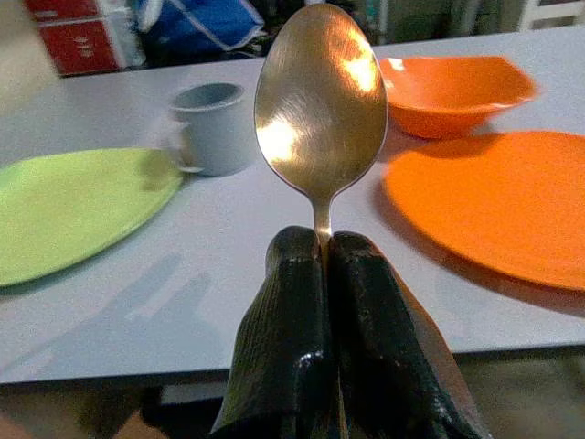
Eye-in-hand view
[request] Length of the straight line joining the spot at pixel (x=15, y=179) and the small grey cup seen at (x=207, y=125), in mm? No need to be exact.
[reply] 245 millimetres
[request] Work out whether the spot at pixel (x=224, y=222) or the golden metal spoon is the more distant one.
[reply] the spot at pixel (x=224, y=222)
[request] Compute the depth of the light green plate in camera coordinates. Measure in mm. No need to be exact.
[reply] 371 millimetres
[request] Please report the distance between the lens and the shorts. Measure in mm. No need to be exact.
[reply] No shorts in view, so I can't say.
[request] Compute the depth of the spot at pixel (x=477, y=186) in camera coordinates. Measure in mm. No need to be exact.
[reply] 336 millimetres
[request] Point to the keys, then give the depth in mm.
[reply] The camera can't see the keys from here.
[request] Point to the orange plate, then give the depth in mm.
[reply] (x=494, y=206), 313 millimetres
